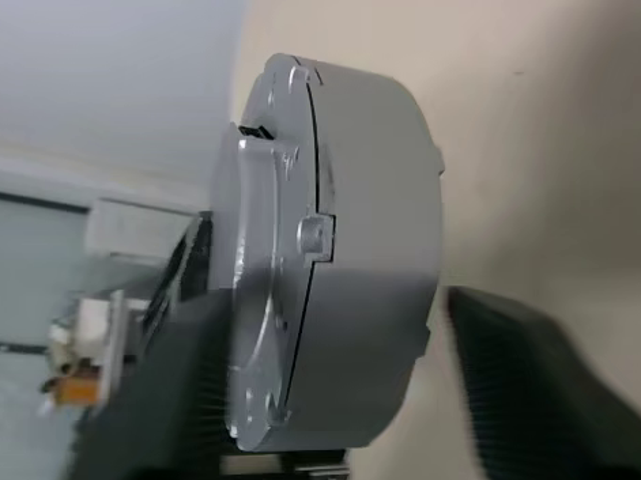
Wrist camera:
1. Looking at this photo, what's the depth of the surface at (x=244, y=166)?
10.4cm
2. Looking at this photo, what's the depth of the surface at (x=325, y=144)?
9.3cm
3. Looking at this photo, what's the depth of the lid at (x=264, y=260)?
10.1cm
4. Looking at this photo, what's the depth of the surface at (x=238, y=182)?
10.5cm
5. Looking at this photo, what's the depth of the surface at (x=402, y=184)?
9.5cm
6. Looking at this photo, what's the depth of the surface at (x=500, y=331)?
8.3cm
